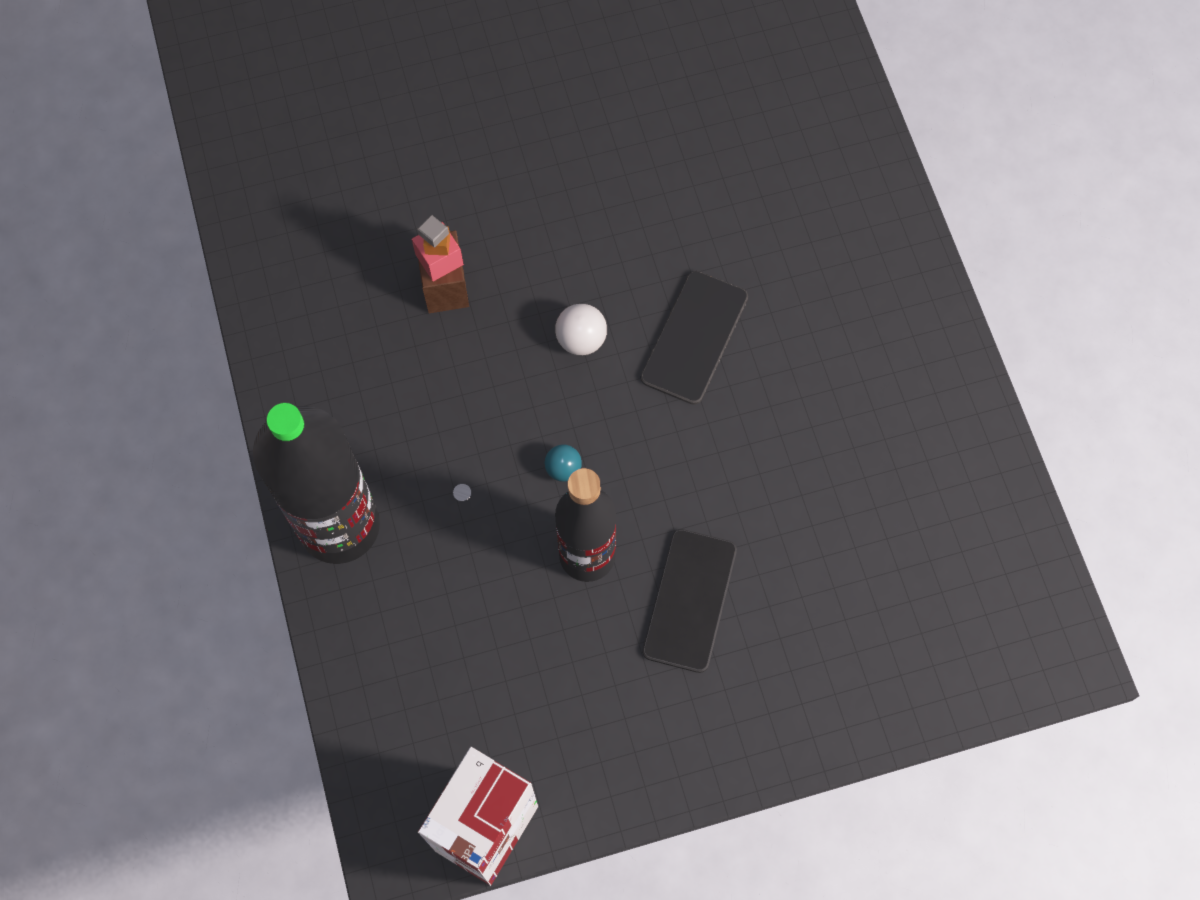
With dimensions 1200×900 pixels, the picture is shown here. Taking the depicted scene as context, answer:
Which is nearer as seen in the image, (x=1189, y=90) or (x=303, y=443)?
(x=303, y=443)

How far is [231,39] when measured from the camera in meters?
1.941

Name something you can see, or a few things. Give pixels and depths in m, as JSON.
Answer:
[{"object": "phone", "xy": [694, 337], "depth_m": 1.791}, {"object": "ball", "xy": [581, 329], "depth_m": 1.745}]

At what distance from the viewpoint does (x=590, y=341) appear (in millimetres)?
1752

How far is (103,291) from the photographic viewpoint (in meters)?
2.496

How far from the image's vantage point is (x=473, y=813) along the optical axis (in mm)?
1463

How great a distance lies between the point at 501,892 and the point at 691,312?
0.875 metres

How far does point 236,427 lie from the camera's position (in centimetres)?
241.6

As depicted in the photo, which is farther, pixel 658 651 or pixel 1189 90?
pixel 1189 90

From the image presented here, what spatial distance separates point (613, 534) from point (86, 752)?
40.57 inches

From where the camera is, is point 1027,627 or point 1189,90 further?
point 1189,90

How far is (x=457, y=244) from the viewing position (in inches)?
69.60

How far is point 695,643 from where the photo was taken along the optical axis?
1.671m

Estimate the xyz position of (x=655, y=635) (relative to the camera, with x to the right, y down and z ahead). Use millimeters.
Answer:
(58, 193, 1674)

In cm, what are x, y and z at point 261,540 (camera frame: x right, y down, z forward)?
(-49.6, 13.2, 235.4)

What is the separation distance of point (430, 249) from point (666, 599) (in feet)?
1.466

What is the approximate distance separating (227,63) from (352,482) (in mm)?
653

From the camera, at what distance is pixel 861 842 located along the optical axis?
7.215 feet
